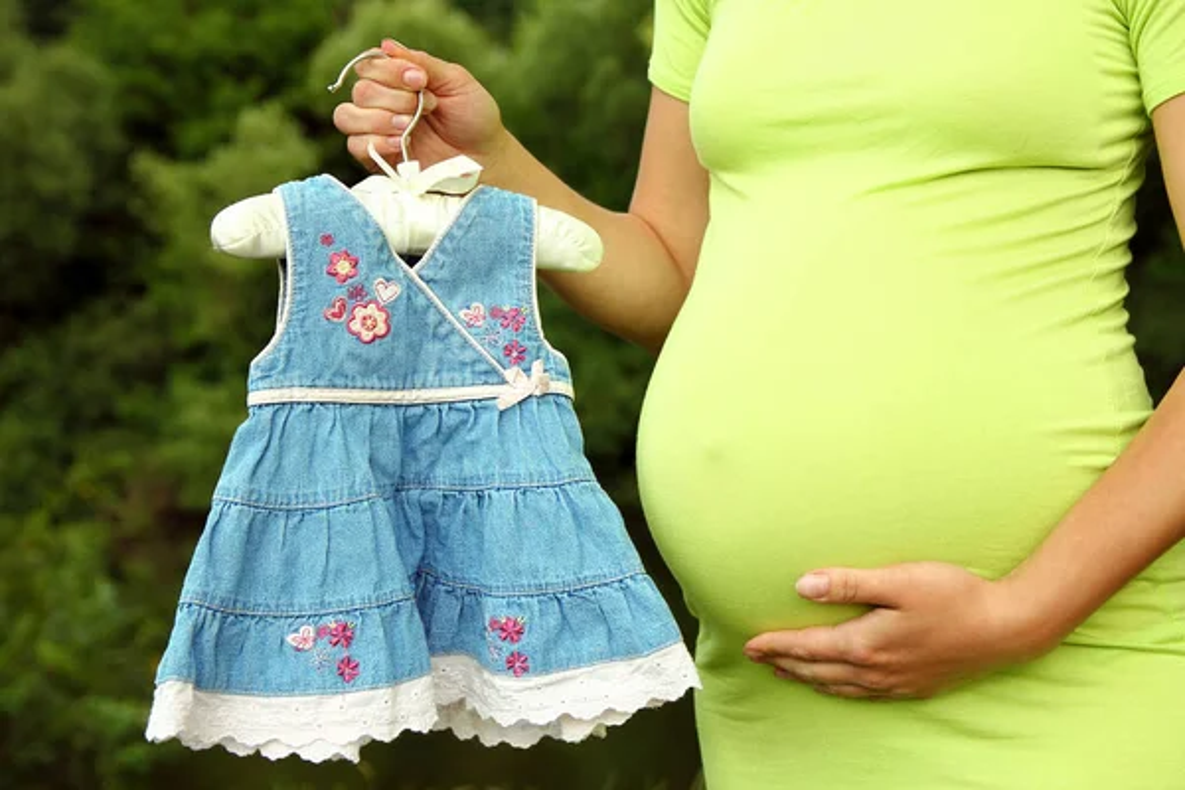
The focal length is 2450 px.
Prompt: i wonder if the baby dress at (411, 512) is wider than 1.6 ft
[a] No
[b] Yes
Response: a

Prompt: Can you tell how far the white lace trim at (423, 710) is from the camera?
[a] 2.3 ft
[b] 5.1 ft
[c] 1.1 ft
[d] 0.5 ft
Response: b

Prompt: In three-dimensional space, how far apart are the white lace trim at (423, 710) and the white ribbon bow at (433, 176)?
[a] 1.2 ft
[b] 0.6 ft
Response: a

